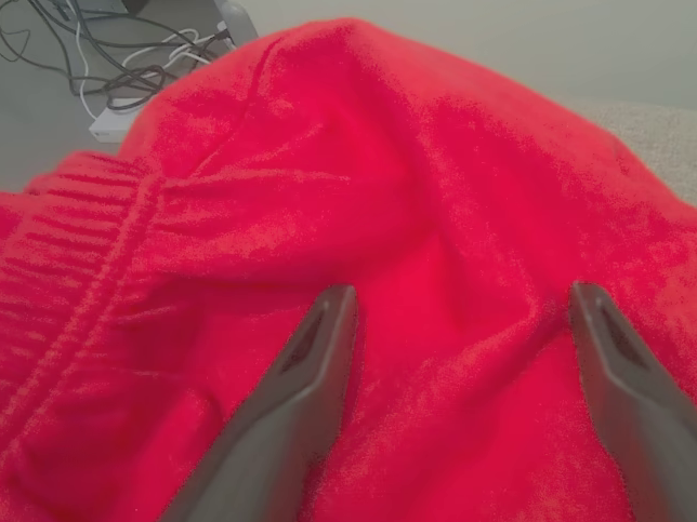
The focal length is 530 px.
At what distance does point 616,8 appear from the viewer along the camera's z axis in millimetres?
434

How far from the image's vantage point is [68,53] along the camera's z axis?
4.248 feet

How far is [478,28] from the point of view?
533 millimetres

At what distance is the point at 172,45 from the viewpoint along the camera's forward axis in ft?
3.81

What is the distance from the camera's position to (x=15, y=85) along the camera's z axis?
50.55 inches

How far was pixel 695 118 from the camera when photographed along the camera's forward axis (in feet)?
0.72

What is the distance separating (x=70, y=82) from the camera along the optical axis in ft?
3.98
